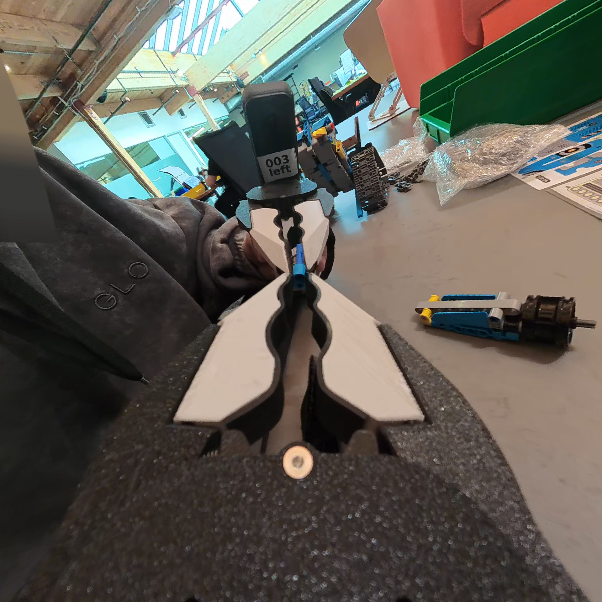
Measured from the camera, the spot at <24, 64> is 357.8 centimetres away.
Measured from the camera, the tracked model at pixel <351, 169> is 43.1 centimetres away.
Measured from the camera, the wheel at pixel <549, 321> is 14.7 centimetres away.
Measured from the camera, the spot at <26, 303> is 21.6 centimetres away.
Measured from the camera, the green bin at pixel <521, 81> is 33.0 centimetres away.
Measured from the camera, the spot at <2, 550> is 17.8 centimetres away.
